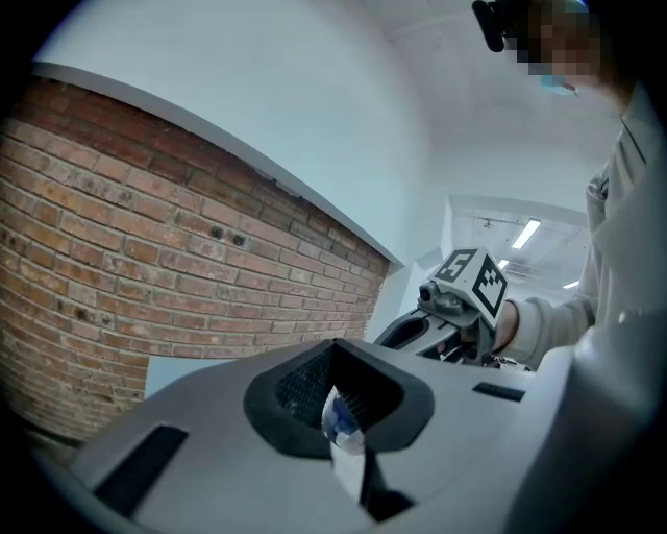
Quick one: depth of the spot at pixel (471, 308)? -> Estimated at 5.2 inches.
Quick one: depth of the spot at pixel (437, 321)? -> Estimated at 6.3 inches.
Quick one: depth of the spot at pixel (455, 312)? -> Estimated at 5.6 inches.
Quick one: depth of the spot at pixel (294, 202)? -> Estimated at 22.4 inches.
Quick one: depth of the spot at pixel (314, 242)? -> Estimated at 26.5 inches.
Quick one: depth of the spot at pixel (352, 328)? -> Estimated at 41.1 inches.
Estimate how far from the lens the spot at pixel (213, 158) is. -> I'd estimate 13.5 inches.
